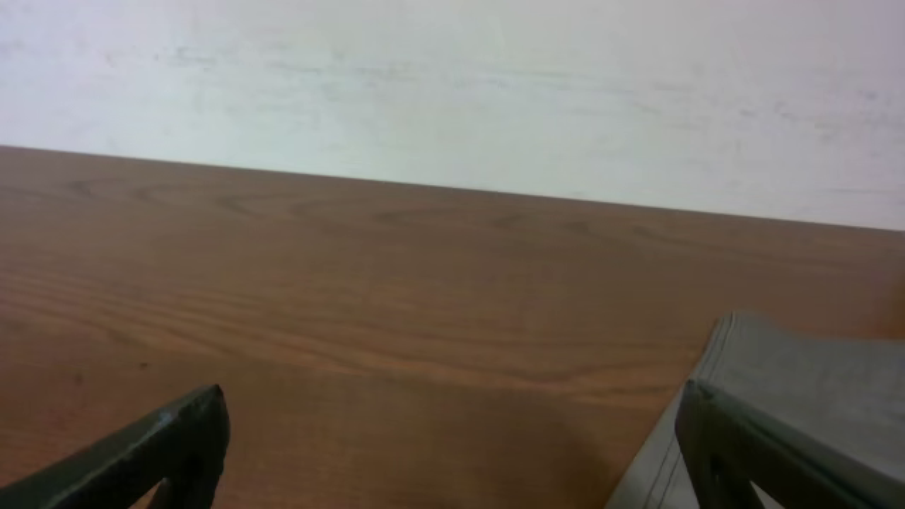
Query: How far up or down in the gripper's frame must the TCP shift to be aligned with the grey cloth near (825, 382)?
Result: 15.9 centimetres down
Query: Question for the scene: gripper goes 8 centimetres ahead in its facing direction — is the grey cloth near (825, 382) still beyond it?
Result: Yes
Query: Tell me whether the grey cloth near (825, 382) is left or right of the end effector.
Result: right
